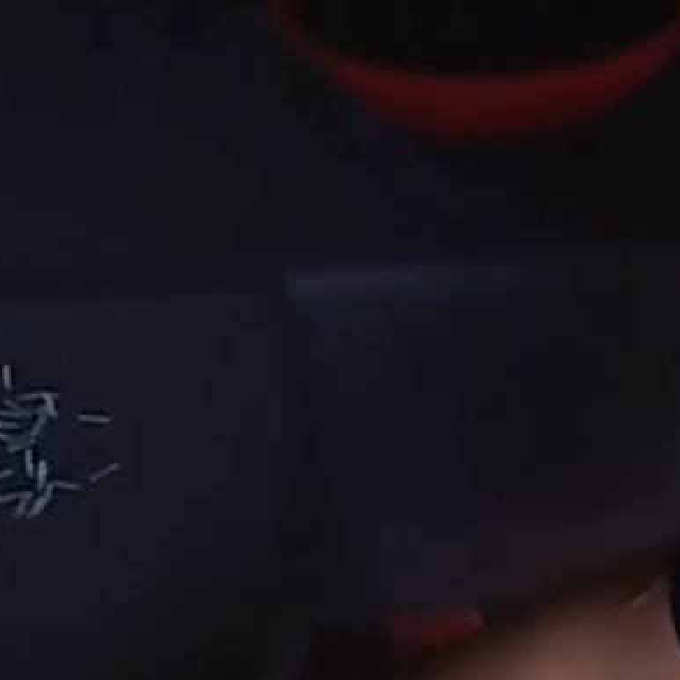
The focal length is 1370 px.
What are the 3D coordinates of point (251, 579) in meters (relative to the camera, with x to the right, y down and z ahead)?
(-0.037, 0.102, 0.583)

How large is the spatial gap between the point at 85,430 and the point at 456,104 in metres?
0.270

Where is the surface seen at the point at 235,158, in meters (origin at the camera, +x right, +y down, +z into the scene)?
(-0.066, -0.116, 0.908)

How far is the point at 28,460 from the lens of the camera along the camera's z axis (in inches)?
23.96

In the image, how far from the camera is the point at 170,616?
21.98 inches

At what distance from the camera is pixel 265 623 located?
0.564 meters

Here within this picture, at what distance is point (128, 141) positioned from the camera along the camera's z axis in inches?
35.73

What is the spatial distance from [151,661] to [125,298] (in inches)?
8.59

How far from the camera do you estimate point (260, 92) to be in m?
0.861

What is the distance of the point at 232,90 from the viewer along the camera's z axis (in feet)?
2.849

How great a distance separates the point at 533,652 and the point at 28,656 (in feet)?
0.779

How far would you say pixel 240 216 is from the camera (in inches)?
37.89

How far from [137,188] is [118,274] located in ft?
0.274

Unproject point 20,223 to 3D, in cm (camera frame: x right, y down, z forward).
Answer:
(-21.7, -7.8, 97.3)

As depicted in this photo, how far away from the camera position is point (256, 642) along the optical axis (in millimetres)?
555

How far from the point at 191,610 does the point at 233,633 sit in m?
0.021

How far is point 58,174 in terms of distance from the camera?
942 millimetres

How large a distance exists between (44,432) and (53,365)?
5.3 cm
